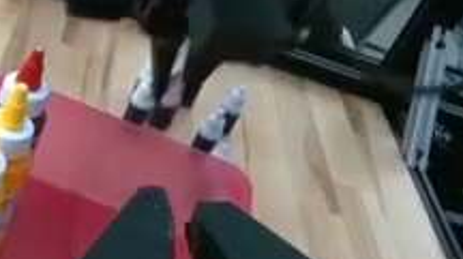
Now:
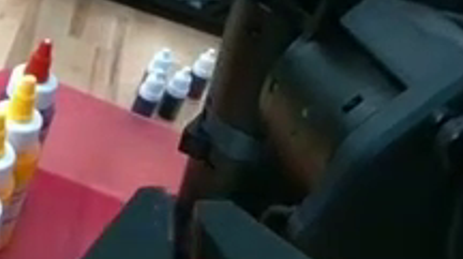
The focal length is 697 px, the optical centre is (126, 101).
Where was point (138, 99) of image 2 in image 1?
[129, 107]
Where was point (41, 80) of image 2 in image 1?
[33, 88]
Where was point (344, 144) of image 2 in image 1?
moved
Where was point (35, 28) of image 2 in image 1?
[27, 36]
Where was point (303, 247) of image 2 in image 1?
moved
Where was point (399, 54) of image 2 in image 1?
moved
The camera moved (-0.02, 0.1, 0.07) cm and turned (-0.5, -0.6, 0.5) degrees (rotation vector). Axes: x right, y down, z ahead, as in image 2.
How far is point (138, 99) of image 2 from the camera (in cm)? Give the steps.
In image 1: (129, 107)
Lens distortion: small
Corrected for the turn = (129, 107) rotated by (0.5, 0.6, -0.5) degrees = (136, 101)
Parallax in x = 136 − 138 = -2 px, too small to triangulate
Depth by eye ≈ 56.9 cm
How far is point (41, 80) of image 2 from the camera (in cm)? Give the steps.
In image 1: (33, 88)
Lens distortion: small
Corrected for the turn = (33, 88) rotated by (0.5, 0.6, -0.5) degrees = (40, 83)
Parallax in y = 83 − 80 = 3 px, too small to triangulate
Depth by eye ≈ 38.5 cm
